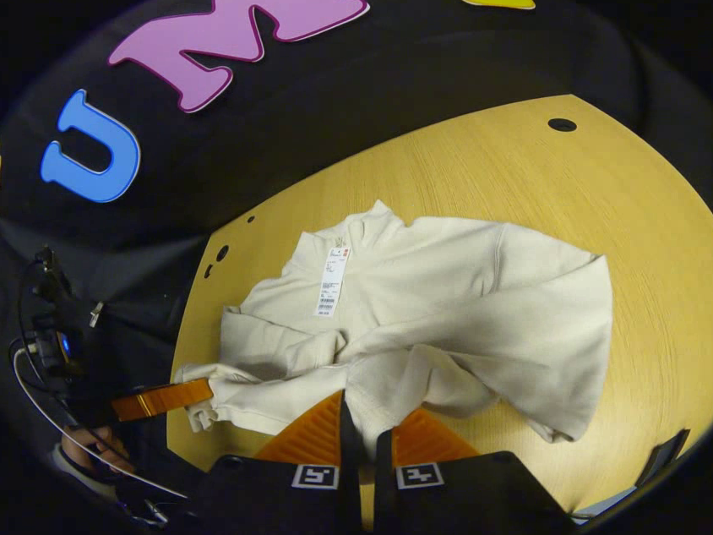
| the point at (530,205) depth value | 30.1 cm |
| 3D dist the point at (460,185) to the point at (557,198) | 15.4 cm |
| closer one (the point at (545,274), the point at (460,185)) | the point at (545,274) |
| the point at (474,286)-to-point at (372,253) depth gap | 10.5 cm |
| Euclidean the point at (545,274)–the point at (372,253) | 23.5 cm |
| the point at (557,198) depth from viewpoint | 28.3 cm |
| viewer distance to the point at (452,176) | 40.2 cm |
